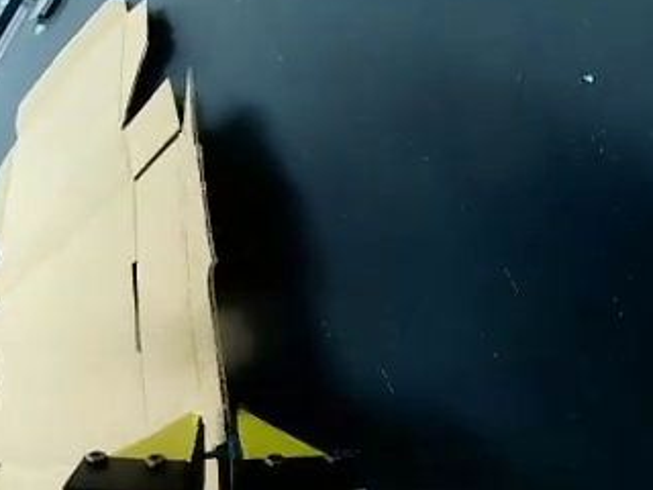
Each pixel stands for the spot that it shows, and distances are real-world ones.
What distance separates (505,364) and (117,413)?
147 millimetres

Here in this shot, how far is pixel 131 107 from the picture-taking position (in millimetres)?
230

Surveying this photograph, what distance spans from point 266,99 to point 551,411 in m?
0.159

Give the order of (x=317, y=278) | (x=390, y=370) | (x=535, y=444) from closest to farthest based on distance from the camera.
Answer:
(x=535, y=444)
(x=390, y=370)
(x=317, y=278)

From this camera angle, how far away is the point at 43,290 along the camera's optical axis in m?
0.211

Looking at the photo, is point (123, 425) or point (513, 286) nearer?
point (513, 286)

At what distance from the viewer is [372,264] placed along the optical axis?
137 mm

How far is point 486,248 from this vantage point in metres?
0.121

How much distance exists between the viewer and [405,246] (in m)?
0.133

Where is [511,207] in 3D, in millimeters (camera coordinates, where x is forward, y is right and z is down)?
(120, 56, -11)

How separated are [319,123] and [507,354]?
0.347 ft

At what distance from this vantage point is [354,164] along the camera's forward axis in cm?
15.0

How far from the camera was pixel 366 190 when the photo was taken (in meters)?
0.145

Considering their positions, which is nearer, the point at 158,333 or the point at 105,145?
the point at 158,333

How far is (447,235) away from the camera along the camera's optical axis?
0.128 metres

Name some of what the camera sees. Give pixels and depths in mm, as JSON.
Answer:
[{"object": "box", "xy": [82, 305], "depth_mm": 186}]

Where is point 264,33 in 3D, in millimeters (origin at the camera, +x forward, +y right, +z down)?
(192, -26, -104)

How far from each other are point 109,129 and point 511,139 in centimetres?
21.6
